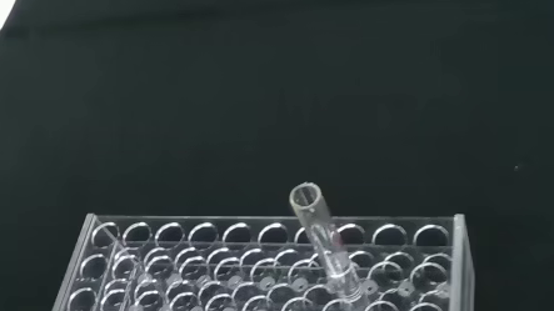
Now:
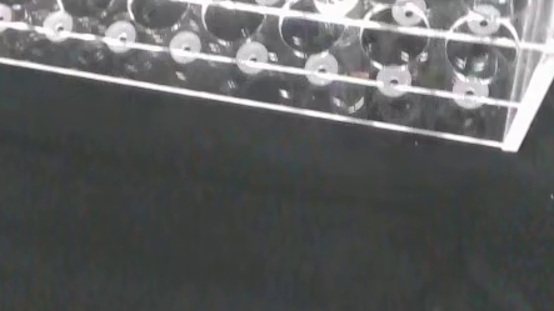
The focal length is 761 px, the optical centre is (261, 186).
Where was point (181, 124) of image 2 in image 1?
out of view
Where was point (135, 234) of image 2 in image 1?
out of view
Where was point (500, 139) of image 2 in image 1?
out of view
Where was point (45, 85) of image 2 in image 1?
out of view
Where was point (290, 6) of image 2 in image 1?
out of view
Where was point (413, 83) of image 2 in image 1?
out of view
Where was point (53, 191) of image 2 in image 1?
out of view
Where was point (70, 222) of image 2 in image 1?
out of view
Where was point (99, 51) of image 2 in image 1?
out of view
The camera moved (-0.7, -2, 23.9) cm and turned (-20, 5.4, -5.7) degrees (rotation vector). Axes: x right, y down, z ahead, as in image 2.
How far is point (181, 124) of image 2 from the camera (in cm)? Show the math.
Match in image 1: out of view, so can't triangulate
Estimated depth ~ 25.8 cm
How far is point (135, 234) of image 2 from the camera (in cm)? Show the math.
Match in image 1: out of view, so can't triangulate
Estimated depth ~ 24.9 cm
